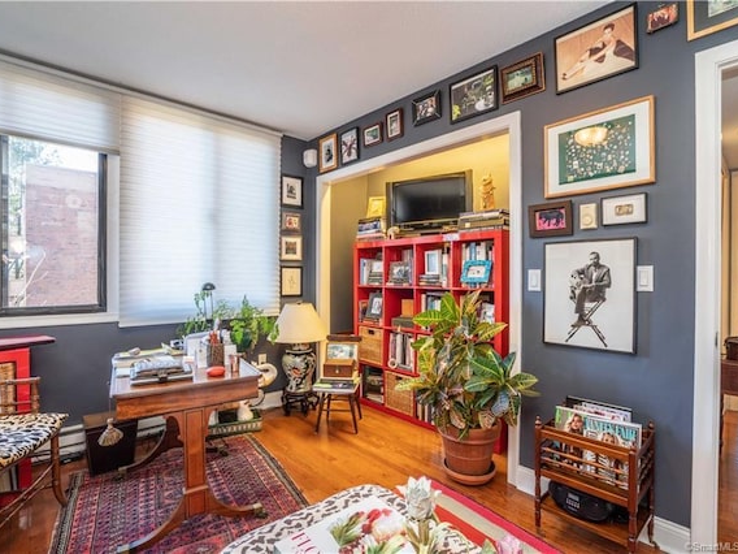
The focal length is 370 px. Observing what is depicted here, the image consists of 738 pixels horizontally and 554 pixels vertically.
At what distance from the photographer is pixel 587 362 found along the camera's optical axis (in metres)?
1.99

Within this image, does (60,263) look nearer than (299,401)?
Yes

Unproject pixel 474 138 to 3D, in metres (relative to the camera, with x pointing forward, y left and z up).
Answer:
(2.50, -0.73, 0.95)

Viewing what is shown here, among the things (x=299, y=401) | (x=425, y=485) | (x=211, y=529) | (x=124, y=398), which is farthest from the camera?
(x=299, y=401)

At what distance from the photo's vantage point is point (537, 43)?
216cm

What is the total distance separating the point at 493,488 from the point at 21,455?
2.47m

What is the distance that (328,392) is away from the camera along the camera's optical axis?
119 inches

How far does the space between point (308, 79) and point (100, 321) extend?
7.69 feet

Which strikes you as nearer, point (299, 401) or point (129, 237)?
point (129, 237)

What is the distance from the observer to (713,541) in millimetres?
1603

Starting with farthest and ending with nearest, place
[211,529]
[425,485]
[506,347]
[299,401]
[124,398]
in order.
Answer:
1. [299,401]
2. [506,347]
3. [211,529]
4. [124,398]
5. [425,485]

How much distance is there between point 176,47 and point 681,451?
3.53 m

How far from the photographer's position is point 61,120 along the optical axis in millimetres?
2609

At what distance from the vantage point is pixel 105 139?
2774 mm

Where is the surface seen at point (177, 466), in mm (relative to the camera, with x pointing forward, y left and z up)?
(2533, 1296, -1283)

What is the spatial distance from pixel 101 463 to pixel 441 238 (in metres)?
2.85

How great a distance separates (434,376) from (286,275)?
2.06 m

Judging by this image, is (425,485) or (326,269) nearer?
(425,485)

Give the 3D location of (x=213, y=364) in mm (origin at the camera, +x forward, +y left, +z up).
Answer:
(2031, 844, -479)

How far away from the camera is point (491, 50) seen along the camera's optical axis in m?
2.30

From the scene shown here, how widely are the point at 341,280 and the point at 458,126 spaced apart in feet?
7.23

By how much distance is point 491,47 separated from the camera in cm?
228

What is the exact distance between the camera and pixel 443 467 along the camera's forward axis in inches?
97.1
